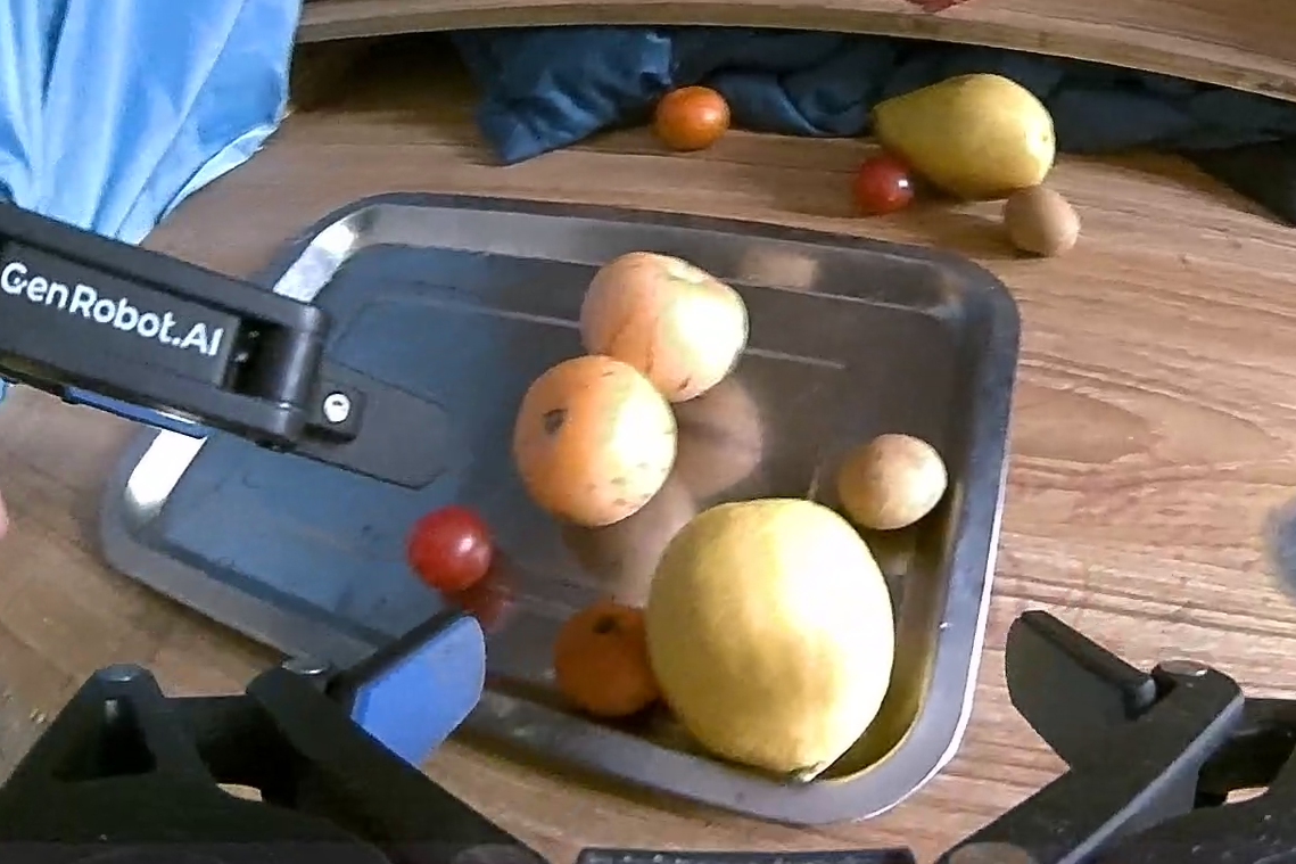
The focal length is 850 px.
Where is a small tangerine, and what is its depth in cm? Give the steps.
Pixel: (605, 657)
Edges: (590, 606), (616, 719)
Size in the image = sqrt((616 - 590)^2 + (719 - 606)^2) = 116 px
Actual size: about 2.9 cm
Depth = focal length * actual size / size in the image = 850 * 2.9 / 116 = 21.2 cm
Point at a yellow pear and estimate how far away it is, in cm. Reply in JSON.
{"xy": [770, 634], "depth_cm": 17.1}
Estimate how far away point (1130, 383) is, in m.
0.27
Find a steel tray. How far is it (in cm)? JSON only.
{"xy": [987, 429], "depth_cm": 24.6}
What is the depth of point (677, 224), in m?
0.32
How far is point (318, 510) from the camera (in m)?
0.26
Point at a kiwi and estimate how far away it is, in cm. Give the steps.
Pixel: (892, 480)
Edges: (859, 445), (919, 521)
Size in the image = sqrt((919 - 859)^2 + (521 - 445)^2) = 97 px
Actual size: about 2.7 cm
Depth = focal length * actual size / size in the image = 850 * 2.7 / 97 = 23.7 cm
